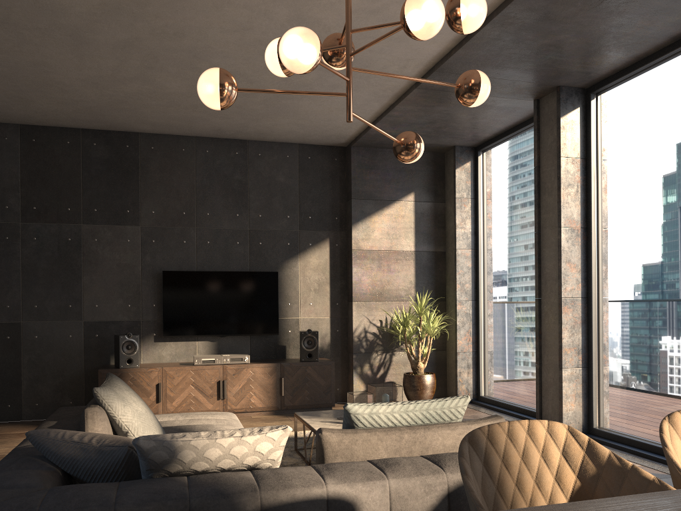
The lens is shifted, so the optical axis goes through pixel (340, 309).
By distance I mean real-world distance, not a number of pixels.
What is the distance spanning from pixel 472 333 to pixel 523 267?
115 centimetres

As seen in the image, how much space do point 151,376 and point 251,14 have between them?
3570 millimetres

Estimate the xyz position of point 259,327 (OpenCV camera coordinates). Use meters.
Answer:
(-0.92, 0.20, 6.64)

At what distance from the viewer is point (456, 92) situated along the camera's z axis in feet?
10.3

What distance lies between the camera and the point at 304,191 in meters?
6.87

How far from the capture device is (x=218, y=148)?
659 cm

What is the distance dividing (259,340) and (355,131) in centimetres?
257

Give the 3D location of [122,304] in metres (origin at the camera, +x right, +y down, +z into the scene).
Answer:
(-2.35, -0.05, 6.31)

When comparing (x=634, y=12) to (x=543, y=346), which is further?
(x=543, y=346)

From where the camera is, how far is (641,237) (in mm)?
4535

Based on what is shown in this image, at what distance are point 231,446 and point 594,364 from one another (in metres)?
3.97

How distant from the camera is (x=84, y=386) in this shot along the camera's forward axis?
20.4 ft

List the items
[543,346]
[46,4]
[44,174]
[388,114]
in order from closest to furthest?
[46,4]
[543,346]
[388,114]
[44,174]

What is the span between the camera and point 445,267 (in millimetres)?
7156

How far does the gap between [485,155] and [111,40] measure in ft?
13.7

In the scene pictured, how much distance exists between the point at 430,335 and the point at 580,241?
6.54 ft

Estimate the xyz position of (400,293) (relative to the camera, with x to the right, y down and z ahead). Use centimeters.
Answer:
(71, -19, 699)

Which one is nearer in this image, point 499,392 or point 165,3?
point 165,3

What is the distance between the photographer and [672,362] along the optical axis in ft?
14.0

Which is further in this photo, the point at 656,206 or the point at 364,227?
the point at 364,227

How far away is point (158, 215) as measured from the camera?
6415mm

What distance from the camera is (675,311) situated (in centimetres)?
424

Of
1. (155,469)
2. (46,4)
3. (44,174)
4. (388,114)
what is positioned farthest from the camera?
(44,174)
